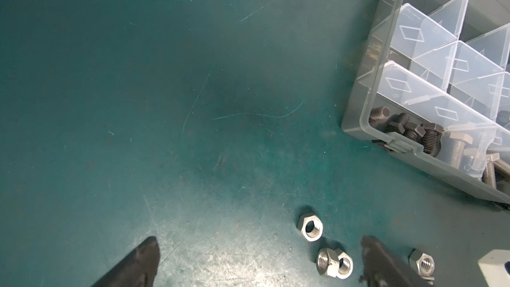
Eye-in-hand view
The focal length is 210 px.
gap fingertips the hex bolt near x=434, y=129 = 0.271 meters
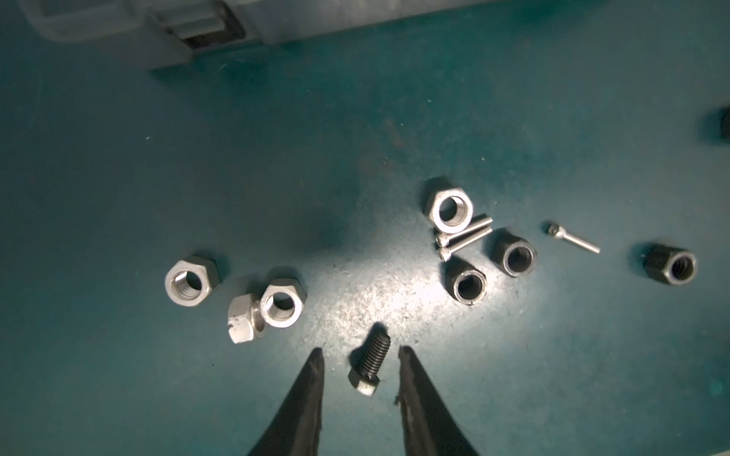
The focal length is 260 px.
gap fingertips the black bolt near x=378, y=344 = 0.067 meters
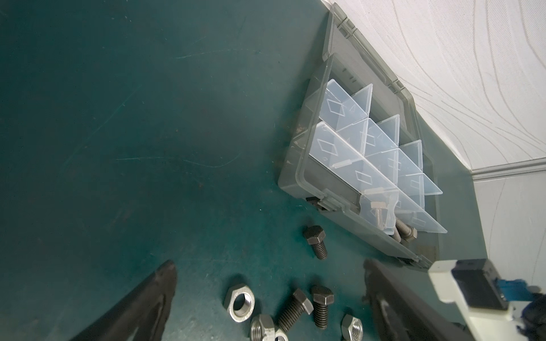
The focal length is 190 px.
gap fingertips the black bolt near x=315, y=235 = 0.131 meters
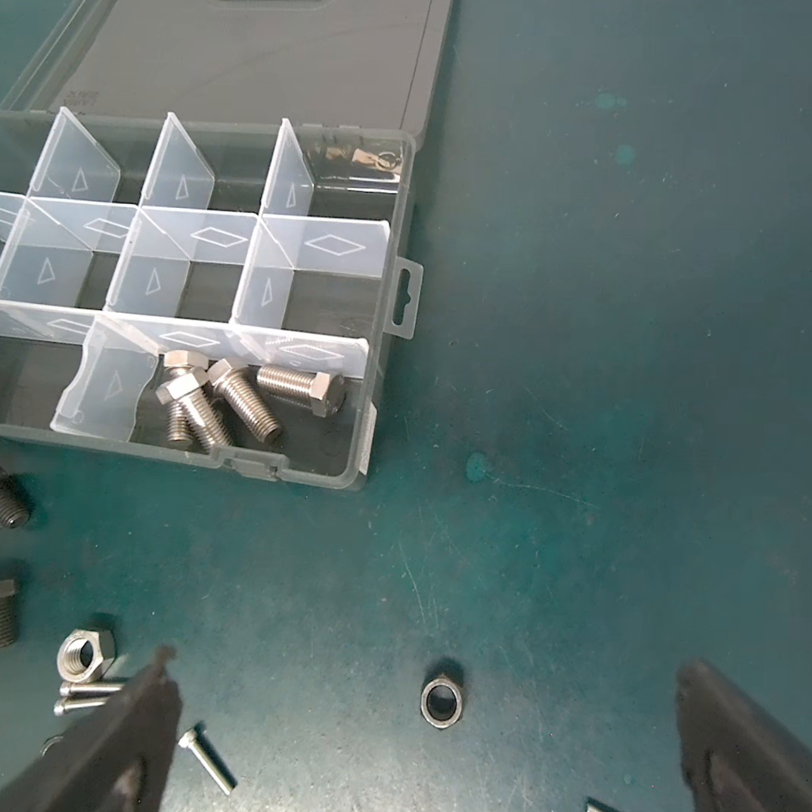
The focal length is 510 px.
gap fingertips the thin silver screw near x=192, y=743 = 0.236 meters
